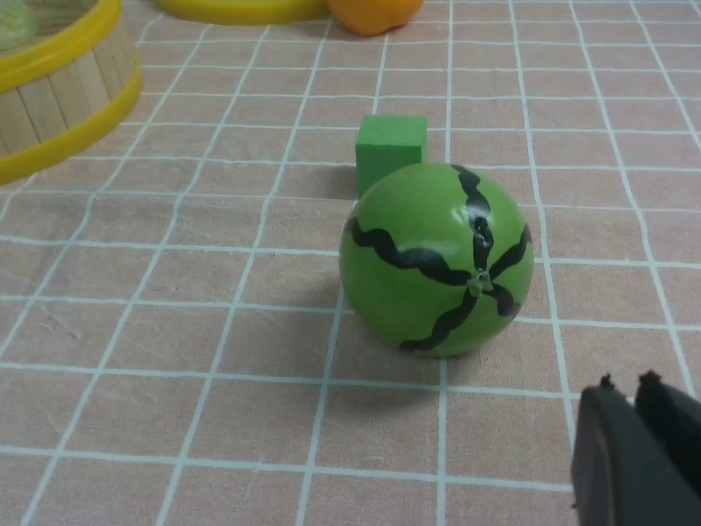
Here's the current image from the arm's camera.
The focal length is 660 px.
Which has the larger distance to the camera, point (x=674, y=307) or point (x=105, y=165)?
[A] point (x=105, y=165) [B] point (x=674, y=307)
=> [A]
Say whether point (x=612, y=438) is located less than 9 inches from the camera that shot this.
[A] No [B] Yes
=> [B]
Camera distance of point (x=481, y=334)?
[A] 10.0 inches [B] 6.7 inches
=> [A]
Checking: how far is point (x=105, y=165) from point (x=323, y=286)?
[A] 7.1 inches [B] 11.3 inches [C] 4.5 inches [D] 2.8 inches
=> [A]
